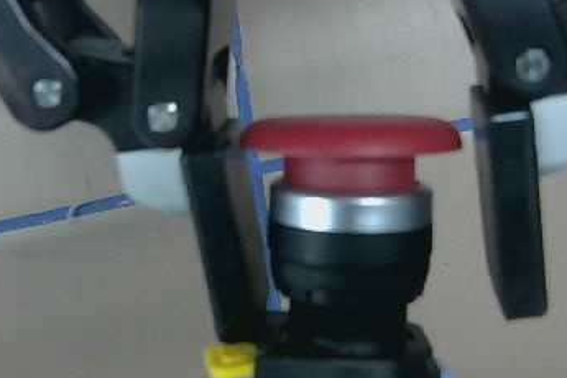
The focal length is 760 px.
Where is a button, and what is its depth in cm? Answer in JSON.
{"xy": [349, 138], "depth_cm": 12.1}
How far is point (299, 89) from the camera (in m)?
0.547
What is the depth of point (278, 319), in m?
0.142
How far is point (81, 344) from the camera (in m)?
0.487
